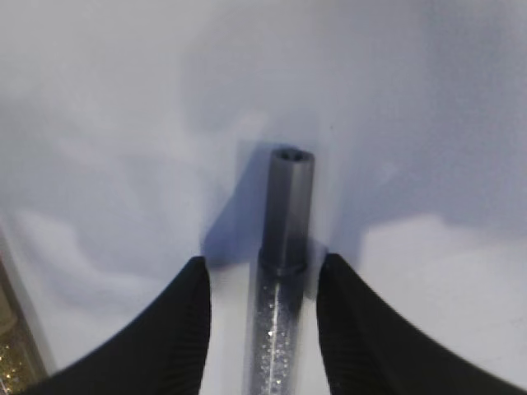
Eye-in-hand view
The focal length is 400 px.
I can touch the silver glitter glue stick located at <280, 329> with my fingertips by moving 5 mm to the right, 15 mm down and 10 mm back.
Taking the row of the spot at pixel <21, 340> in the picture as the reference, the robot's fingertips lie above it.
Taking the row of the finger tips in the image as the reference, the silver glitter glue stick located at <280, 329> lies below it.
